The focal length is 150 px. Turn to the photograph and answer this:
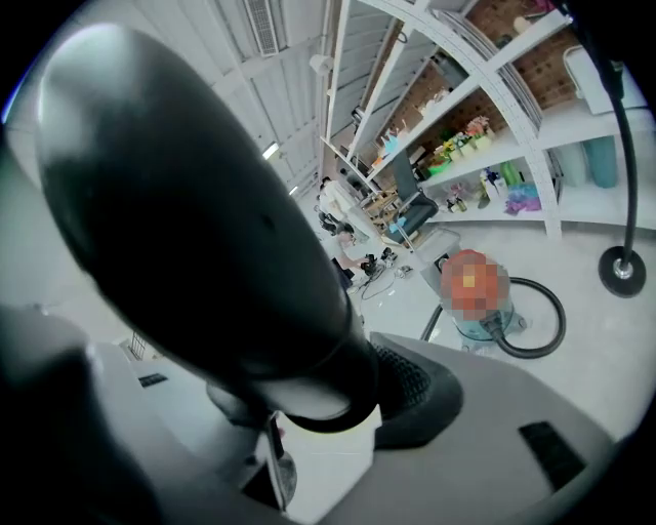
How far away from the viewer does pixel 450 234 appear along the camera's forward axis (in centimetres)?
141.5

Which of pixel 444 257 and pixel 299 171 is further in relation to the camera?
pixel 299 171

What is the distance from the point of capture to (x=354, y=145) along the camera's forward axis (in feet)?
5.396

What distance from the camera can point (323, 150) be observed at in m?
3.795

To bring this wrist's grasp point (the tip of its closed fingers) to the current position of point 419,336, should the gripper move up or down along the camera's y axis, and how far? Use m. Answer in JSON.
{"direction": "down", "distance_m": 0.488}

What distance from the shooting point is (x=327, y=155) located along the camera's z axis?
155.57 inches

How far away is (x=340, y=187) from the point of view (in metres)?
2.945

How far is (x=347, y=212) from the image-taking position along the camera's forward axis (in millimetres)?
3006

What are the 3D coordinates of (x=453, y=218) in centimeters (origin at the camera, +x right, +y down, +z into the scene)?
(122.1, -39.3, 128.6)

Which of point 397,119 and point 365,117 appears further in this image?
point 397,119

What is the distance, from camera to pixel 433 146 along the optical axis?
1.376m

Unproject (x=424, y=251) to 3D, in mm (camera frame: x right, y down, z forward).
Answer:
(1063, -77, 1597)

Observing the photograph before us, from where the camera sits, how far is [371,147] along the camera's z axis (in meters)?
2.289

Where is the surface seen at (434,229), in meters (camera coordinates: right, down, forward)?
(1.295, -0.367, 1.721)

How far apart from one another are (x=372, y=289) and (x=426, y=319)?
0.923 m

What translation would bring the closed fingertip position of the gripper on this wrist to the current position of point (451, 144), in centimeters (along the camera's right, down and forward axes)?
(103.4, -102.5, 83.3)

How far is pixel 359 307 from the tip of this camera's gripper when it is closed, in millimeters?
1833

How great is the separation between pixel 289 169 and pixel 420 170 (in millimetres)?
4076

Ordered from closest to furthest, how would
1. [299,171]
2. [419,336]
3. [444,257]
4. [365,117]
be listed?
[444,257], [419,336], [365,117], [299,171]

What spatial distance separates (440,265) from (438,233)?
1155 millimetres

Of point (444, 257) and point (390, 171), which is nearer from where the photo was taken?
point (444, 257)

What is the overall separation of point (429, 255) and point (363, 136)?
1.570m

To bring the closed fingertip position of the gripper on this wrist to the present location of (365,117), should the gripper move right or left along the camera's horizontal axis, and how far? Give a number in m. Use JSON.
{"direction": "right", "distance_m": 0.332}

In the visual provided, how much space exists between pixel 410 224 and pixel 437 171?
0.577 meters

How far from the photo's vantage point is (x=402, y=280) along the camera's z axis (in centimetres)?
154.2

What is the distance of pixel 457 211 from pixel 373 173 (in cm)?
113.9

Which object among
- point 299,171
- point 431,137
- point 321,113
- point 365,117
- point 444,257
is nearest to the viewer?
point 444,257
